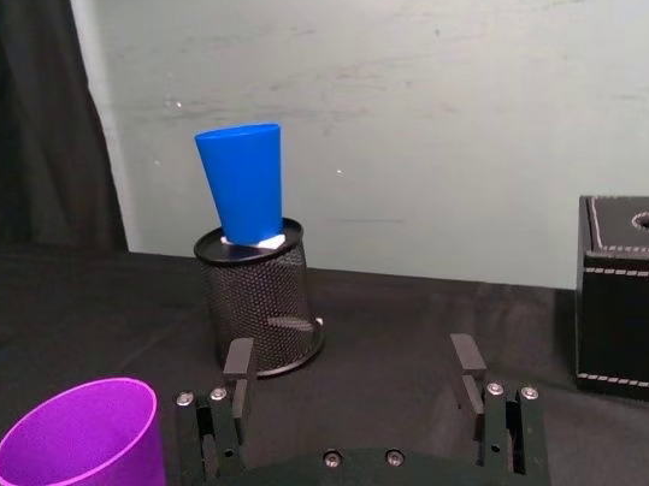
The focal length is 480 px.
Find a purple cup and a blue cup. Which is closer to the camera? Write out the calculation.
Purple cup: at (82, 433), depth ≈ 23.3 cm
Blue cup: at (242, 182), depth ≈ 32.8 cm
Depths: 23.3 < 32.8
Answer: purple cup
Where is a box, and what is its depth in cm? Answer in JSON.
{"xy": [641, 292], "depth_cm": 26.5}
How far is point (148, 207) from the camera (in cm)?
103.1
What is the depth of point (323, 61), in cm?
77.6
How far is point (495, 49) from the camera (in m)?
0.67
